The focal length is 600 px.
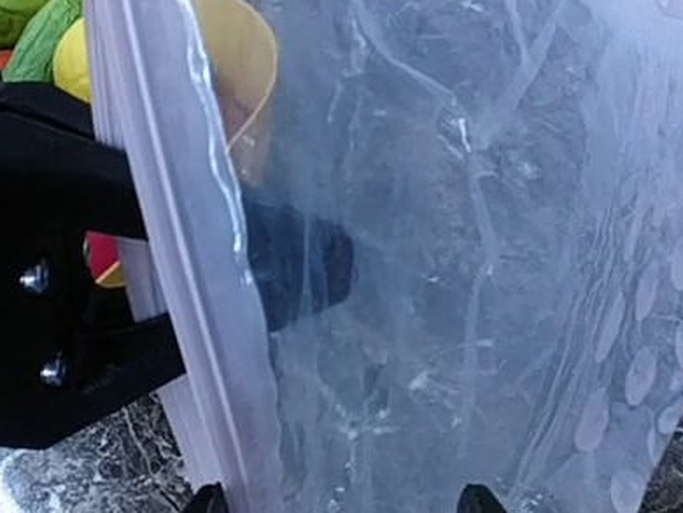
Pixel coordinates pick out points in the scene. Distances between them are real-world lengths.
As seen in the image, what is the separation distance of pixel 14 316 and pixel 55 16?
0.987 feet

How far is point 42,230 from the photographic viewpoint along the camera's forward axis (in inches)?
3.75

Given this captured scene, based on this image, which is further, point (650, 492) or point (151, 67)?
point (650, 492)

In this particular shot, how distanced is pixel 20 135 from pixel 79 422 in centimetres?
6.1

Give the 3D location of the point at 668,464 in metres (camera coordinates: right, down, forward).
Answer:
(0.199, 0.131, 0.318)

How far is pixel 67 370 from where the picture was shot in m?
0.111

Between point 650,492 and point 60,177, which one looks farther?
point 650,492

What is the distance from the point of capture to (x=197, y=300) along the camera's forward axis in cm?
9.3

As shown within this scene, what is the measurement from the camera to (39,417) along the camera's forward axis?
0.361 ft

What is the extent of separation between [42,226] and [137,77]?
3.1 cm

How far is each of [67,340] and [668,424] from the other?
345 mm

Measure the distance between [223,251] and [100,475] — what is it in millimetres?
264

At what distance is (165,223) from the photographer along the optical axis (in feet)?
0.306

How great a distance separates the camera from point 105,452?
30.5 centimetres

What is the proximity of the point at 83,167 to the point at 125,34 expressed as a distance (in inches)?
0.94

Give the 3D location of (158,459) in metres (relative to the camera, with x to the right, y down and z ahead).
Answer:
(-0.099, 0.112, 0.307)

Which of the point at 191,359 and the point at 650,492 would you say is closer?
the point at 191,359

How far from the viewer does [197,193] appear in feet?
0.309

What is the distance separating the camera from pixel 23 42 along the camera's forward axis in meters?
0.316

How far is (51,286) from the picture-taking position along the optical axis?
0.339 feet

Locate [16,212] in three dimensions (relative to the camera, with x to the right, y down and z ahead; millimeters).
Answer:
(-54, -6, 89)
